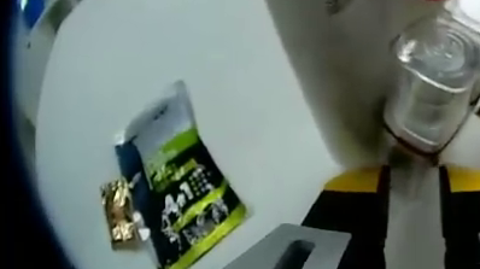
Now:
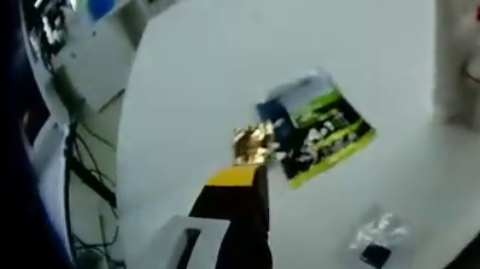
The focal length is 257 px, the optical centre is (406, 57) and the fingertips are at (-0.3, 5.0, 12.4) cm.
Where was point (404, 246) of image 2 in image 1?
out of view
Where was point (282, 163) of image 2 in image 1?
[152, 244]
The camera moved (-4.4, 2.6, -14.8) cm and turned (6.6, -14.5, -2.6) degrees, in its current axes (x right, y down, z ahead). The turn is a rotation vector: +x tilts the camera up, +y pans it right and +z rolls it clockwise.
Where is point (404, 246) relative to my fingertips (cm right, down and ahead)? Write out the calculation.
Match in image 1: out of view, so can't triangulate
Estimated depth ≈ 18.5 cm
Right of the camera ≈ -0.1 cm
Down from the camera ≈ 17.0 cm
From the fingertips = (right, down, depth) - fingertips = (-0.1, 17.0, 18.5) - (-0.3, 5.0, 12.4) = (0.2, 12.0, 6.1) cm
Between the fingers? no
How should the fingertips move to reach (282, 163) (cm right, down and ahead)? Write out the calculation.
Match in image 1: (152, 244)
Lens distortion: too large to triangulate
Estimated depth ≈ 25.2 cm
Right of the camera ≈ -14.2 cm
Down from the camera ≈ 12.2 cm
From the fingertips = (right, down, depth) - fingertips = (-14.2, 12.2, 25.2) - (-0.3, 5.0, 12.4) = (-13.9, 7.2, 12.8) cm
Between the fingers? no
